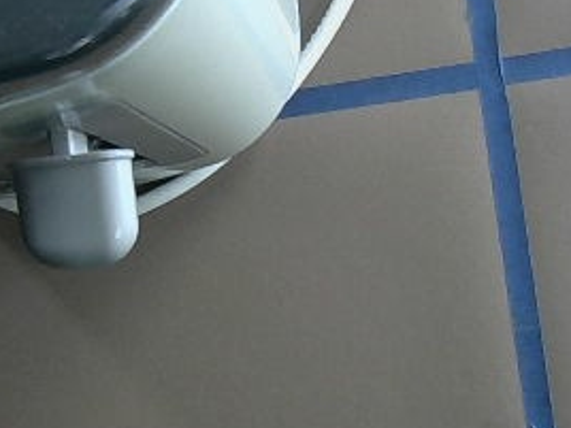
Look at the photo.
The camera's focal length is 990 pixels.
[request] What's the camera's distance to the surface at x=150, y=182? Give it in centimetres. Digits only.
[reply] 36.2
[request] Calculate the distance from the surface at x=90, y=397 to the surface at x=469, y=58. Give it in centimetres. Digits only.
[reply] 18.6
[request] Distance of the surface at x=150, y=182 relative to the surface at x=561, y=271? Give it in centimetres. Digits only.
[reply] 15.1
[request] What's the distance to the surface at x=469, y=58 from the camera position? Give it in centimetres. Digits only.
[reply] 35.9
